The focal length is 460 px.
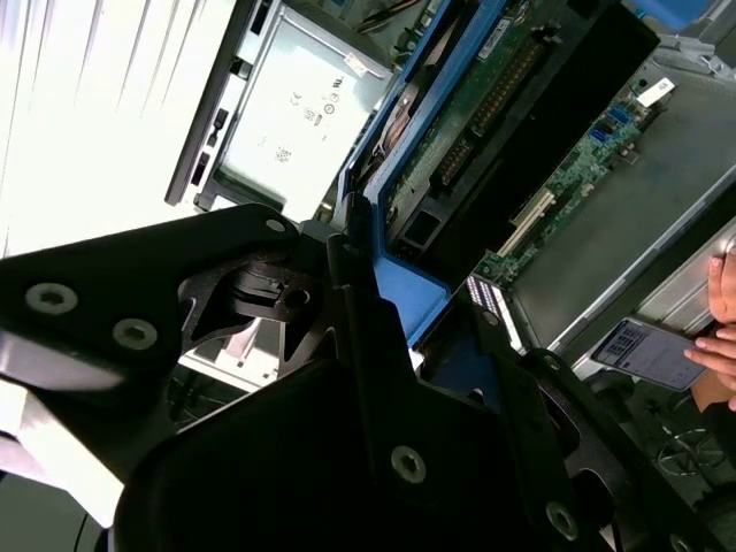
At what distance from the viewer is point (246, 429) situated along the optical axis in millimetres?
67

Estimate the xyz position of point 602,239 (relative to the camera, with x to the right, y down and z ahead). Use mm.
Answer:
(217, -32, 416)

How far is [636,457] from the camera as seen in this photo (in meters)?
0.099

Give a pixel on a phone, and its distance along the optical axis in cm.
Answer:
[650,351], 59.3 cm

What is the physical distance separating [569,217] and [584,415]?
42.4cm

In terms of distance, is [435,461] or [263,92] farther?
[263,92]

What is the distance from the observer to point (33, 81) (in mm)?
451

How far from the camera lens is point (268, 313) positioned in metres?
0.116

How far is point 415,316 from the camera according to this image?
13.7 cm

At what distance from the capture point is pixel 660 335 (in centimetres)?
57.7

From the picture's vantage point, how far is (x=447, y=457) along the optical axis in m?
0.073

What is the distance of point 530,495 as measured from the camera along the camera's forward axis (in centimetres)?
7.3

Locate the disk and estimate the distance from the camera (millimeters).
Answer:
(301, 115), 306 millimeters

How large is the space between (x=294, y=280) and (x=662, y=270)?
33.7 cm

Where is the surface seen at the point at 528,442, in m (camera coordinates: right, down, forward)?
(0.030, 0.031, 0.083)

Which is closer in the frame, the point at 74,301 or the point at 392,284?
the point at 74,301

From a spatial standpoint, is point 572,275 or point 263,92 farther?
point 572,275

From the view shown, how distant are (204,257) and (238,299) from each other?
0.024m
